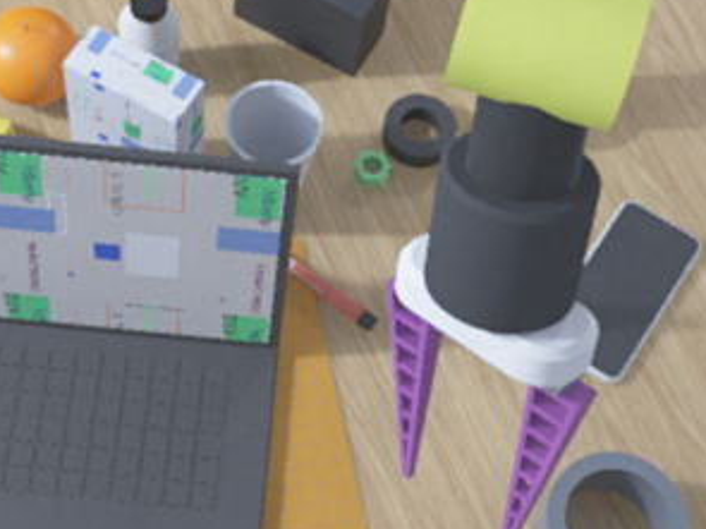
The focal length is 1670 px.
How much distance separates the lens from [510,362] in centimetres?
75.9

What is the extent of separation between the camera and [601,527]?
1.229 m

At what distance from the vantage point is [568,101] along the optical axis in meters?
0.673

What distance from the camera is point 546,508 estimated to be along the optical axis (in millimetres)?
1180

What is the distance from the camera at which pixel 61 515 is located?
118.0 centimetres

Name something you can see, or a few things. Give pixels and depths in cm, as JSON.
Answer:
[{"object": "laptop", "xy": [37, 381], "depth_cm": 122.1}]

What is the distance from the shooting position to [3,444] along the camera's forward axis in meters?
1.198
